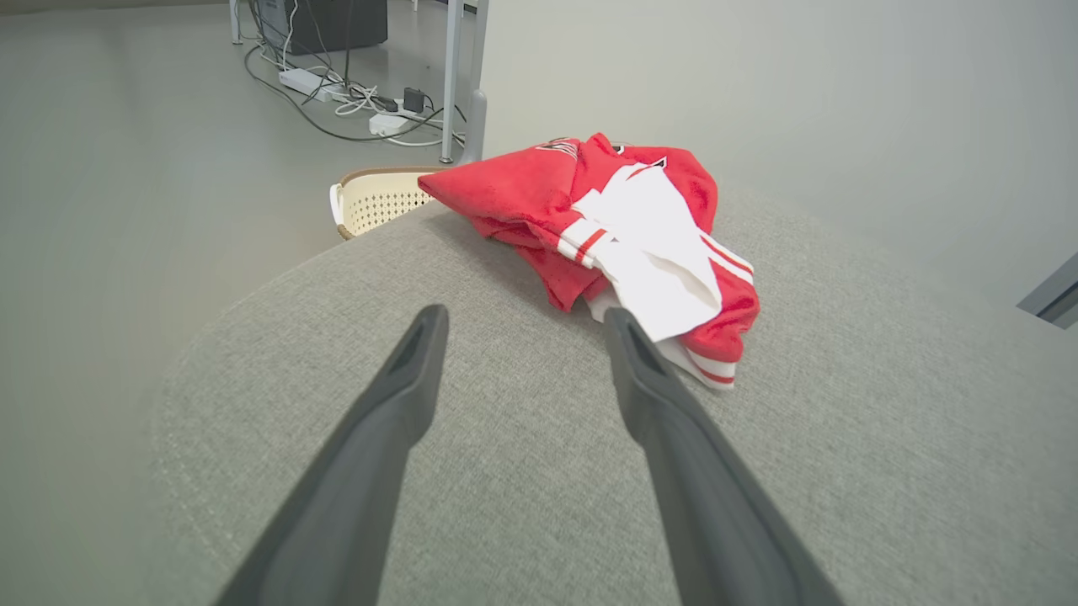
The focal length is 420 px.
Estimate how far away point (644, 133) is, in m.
0.742
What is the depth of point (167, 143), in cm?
108.7
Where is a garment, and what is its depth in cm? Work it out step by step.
Pixel: (600, 207)
Opposite edges: (488, 160), (756, 298)
Apparent size = √((756 - 488)² + (298 - 160)²) = 301 px
Real size ≈ 16.6 cm
Depth = focal length · real size / apparent size = 420 · 16.6 / 301 = 23.2 cm
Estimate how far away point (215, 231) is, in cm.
85.7
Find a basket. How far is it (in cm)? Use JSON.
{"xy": [376, 194], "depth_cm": 78.1}
